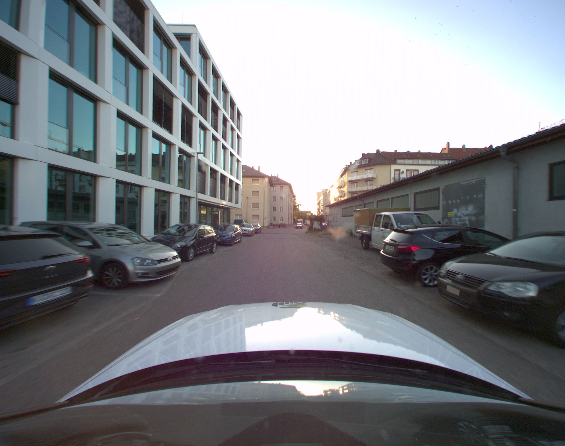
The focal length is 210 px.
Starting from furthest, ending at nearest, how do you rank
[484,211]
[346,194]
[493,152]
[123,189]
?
1. [346,194]
2. [123,189]
3. [484,211]
4. [493,152]

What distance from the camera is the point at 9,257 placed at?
282 cm

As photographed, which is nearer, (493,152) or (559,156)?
(559,156)

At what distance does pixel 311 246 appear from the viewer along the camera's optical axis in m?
14.0

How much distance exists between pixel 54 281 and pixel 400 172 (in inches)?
2239

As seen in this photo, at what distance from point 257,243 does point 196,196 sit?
673 cm

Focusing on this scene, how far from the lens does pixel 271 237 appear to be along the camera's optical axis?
2235 cm

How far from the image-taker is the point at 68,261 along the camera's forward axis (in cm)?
333

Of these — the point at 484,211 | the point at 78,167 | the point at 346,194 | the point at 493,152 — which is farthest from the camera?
the point at 346,194

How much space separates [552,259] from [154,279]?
7.44 m

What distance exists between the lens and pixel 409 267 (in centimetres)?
507

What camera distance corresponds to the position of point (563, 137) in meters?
5.59

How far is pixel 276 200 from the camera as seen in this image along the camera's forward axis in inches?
2593

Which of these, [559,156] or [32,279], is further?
[559,156]

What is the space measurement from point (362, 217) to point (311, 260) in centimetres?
426

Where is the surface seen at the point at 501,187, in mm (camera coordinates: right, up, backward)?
(7252, 1130, -7141)

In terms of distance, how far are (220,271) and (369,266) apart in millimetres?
5021

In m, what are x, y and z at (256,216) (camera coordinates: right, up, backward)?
(-7.04, 1.27, -49.44)

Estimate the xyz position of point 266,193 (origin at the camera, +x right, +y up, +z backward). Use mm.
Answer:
(-4541, 6509, -49210)

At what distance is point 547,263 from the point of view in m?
3.05

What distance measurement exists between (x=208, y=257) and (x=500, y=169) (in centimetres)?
1168

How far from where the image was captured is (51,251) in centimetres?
320

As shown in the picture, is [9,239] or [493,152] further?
[493,152]
